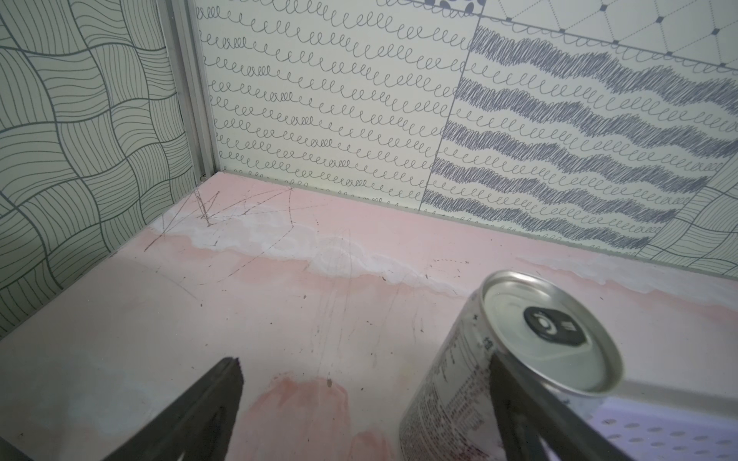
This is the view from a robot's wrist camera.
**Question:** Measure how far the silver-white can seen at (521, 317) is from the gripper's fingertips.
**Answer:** roughly 2.7 in

